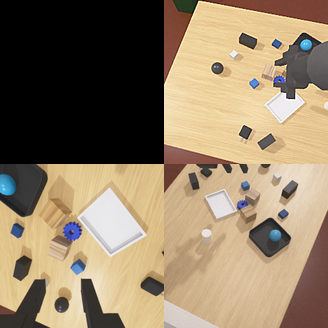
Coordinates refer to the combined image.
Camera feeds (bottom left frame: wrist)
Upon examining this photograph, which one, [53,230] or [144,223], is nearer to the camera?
[144,223]

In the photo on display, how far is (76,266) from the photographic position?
0.940 feet

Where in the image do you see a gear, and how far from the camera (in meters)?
[69, 232], 0.272 meters

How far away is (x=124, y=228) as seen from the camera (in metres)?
0.252

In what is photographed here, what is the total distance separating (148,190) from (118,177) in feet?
0.181

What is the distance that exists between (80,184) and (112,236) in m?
0.120

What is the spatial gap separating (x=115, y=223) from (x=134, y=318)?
25.6 cm

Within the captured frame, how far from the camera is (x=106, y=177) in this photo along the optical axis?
229 millimetres

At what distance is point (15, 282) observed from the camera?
0.401 m

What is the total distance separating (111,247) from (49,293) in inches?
9.60

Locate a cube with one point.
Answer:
(59, 247)

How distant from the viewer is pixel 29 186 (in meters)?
0.263

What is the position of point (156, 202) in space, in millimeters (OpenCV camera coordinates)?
(126, -73, 227)

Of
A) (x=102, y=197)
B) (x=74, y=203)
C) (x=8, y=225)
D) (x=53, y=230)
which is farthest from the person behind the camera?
(x=8, y=225)

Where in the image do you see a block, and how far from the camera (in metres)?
[78, 266], 0.286 metres

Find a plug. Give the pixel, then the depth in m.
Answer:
(153,286), 0.268 m

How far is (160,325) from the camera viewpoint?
1.056 feet

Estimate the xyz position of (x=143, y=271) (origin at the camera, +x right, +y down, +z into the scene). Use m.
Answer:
(0.130, 0.054, 0.279)

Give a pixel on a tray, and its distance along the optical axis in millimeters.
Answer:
[111,223], 254 millimeters

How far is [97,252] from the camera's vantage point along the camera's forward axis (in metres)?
0.287

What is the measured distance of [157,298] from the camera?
0.296 meters

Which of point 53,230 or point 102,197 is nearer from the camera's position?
point 102,197
